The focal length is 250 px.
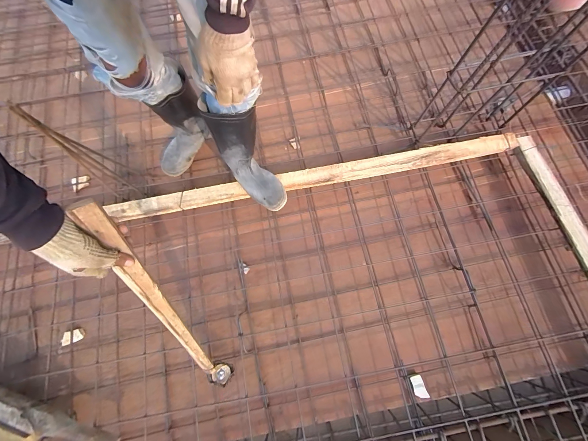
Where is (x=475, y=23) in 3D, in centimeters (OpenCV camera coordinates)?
(89.6, -97.2, 124.7)

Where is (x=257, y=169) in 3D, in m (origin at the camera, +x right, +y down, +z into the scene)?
(-0.128, -0.176, 0.877)

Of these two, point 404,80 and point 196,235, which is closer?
point 196,235

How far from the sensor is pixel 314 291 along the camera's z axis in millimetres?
926

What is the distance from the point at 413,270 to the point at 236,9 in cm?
91.4

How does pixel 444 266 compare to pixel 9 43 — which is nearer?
pixel 444 266

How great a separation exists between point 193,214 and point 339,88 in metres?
0.849

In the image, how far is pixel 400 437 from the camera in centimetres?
74.2

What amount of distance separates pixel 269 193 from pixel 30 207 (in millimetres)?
591

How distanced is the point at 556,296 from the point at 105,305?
1.612 meters

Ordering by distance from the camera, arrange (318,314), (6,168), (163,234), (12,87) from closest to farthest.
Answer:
(6,168)
(318,314)
(163,234)
(12,87)

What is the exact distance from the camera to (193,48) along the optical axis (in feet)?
1.616

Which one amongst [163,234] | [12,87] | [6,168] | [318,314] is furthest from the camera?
[12,87]

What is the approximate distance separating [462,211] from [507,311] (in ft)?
1.260

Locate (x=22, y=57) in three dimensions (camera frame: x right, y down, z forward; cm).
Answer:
(-134.8, -81.0, 125.6)

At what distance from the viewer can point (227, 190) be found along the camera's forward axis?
0.936m

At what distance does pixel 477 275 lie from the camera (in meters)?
0.938

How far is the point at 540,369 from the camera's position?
83.8 cm

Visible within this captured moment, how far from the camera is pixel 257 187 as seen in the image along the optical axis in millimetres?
861

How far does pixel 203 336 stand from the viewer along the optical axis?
2.878ft

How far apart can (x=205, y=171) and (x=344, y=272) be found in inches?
27.50

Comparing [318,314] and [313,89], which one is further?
[313,89]

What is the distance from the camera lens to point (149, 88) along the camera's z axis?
599mm
